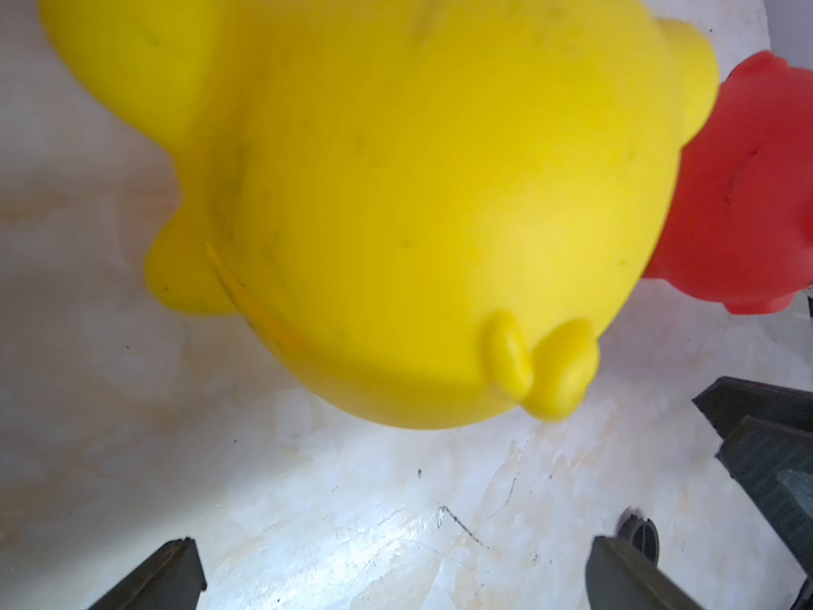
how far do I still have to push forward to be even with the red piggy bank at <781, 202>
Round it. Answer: around 5 in
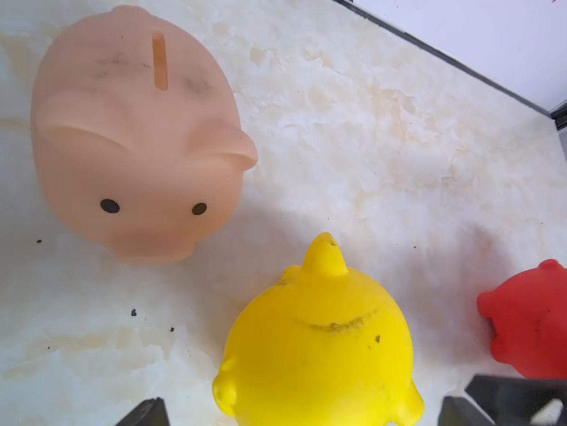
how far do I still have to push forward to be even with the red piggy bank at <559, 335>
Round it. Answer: around 6 in
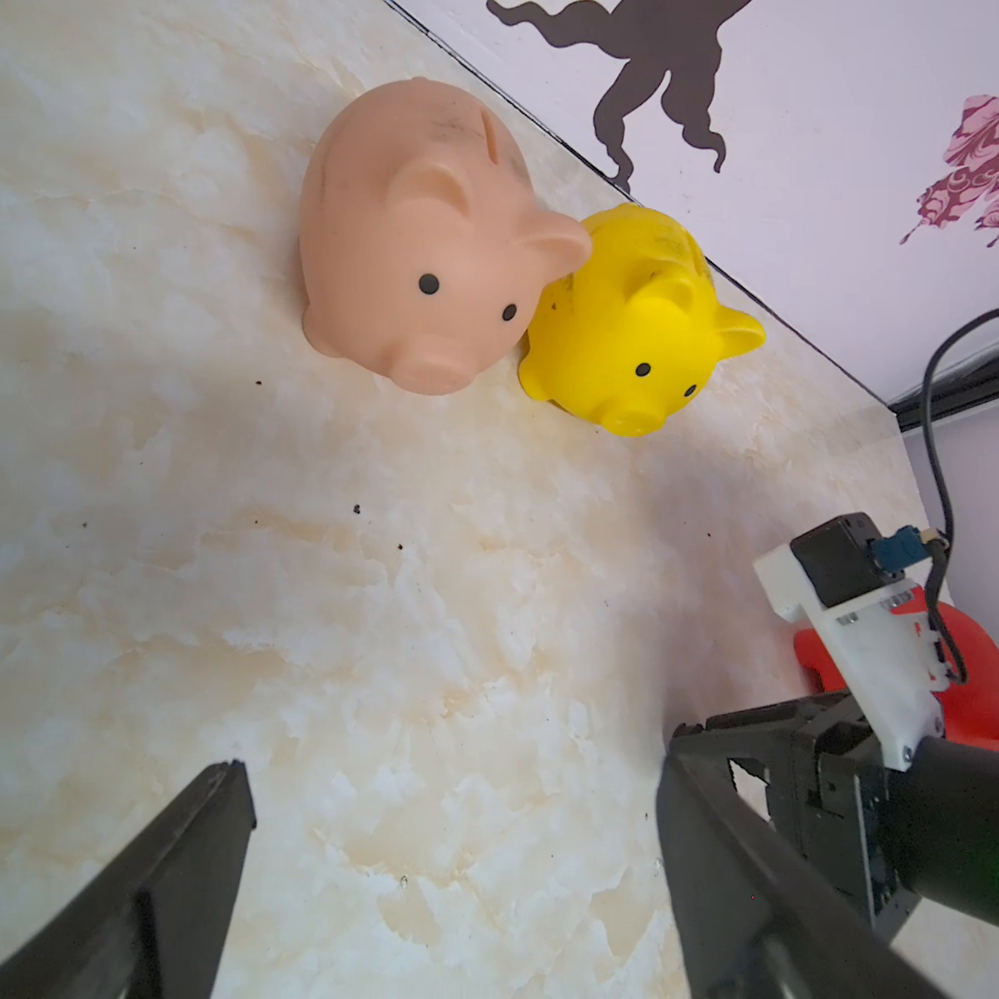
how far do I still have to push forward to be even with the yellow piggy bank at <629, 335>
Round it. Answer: around 8 in
